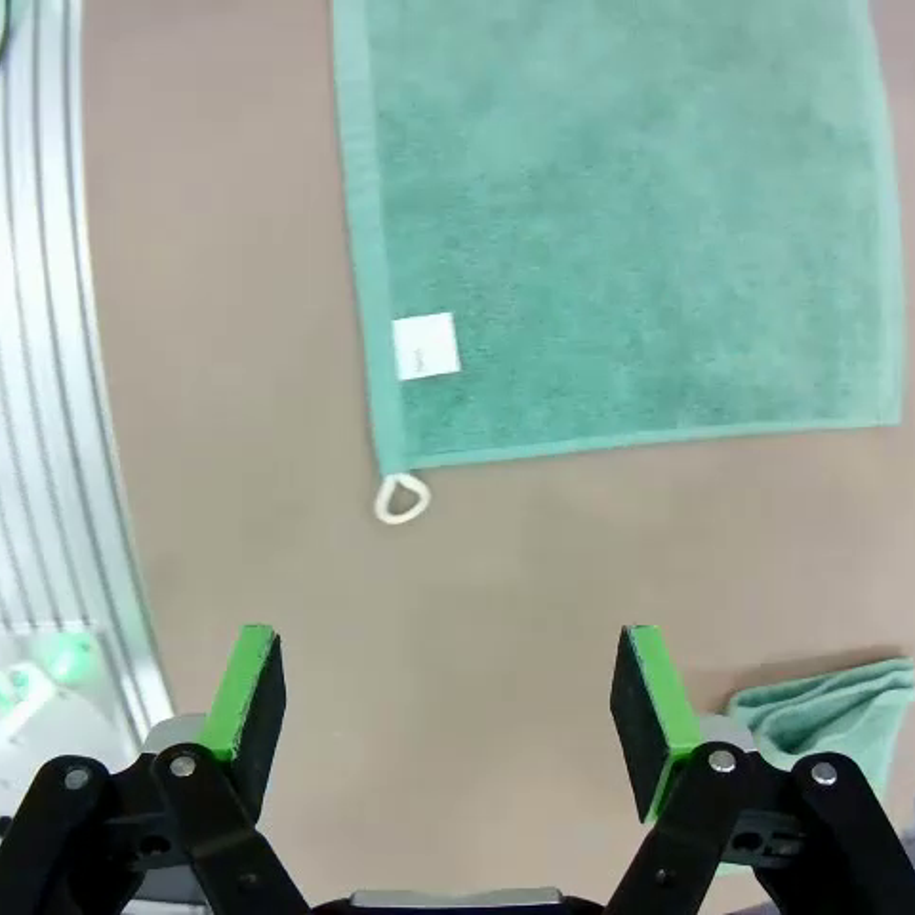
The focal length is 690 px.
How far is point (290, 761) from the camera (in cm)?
42.6
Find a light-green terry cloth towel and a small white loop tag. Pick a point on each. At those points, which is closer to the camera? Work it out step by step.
Light-green terry cloth towel: at (622, 208), depth ≈ 34.4 cm
Small white loop tag: at (401, 481), depth ≈ 37.9 cm
Compare the depths: 34.4 < 37.9
Closer to the camera: light-green terry cloth towel
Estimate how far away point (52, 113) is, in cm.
44.2
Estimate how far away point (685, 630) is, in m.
0.41
